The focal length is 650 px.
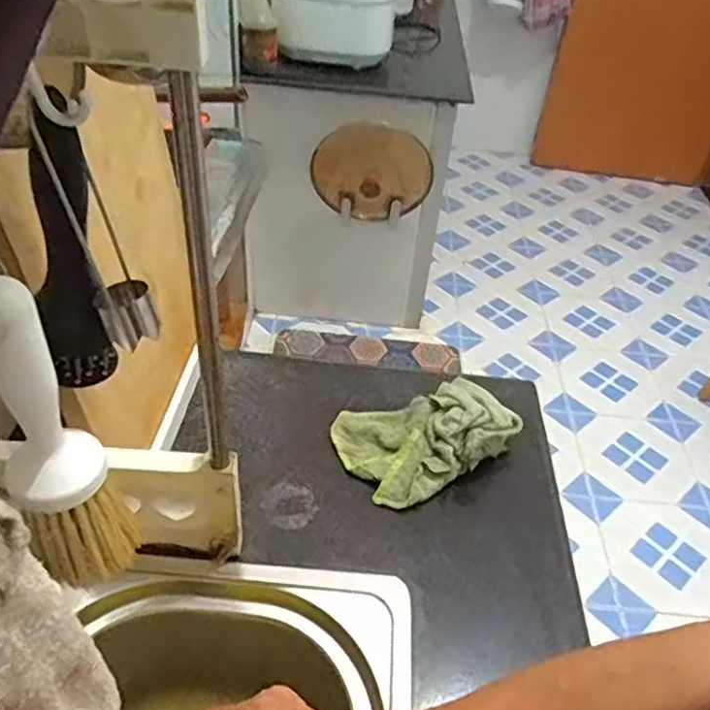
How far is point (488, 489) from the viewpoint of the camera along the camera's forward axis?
2.286 feet

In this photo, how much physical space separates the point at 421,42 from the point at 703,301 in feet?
4.515

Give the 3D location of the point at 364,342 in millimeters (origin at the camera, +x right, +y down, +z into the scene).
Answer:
(29, -38, 2062)

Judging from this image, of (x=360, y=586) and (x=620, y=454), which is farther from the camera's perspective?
(x=620, y=454)

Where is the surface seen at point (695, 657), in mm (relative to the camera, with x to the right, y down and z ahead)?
(181, 160, 346)

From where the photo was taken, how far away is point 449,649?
1.842 feet

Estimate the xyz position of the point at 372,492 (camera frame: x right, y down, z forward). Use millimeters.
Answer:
(18, 140, 666)

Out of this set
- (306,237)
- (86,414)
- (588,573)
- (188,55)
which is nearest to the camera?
(188,55)

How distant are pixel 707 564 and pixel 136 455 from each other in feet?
4.911

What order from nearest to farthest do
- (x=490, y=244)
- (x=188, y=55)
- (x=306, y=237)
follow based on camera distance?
(x=188, y=55) → (x=306, y=237) → (x=490, y=244)

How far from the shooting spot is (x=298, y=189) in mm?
1860

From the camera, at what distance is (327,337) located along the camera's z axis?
2079 mm

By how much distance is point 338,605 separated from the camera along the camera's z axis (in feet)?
1.880

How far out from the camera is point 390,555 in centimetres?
62.3

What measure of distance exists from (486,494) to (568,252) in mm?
2090

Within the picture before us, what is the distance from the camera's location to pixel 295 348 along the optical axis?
2.051 metres

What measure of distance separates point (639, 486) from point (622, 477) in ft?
0.153

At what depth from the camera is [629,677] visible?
1.157ft

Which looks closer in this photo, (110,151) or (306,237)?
(110,151)

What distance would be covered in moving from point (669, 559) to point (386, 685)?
127.3cm

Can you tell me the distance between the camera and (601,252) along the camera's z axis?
260.5 cm

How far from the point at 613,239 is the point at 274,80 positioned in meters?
1.671

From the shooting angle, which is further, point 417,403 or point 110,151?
point 417,403
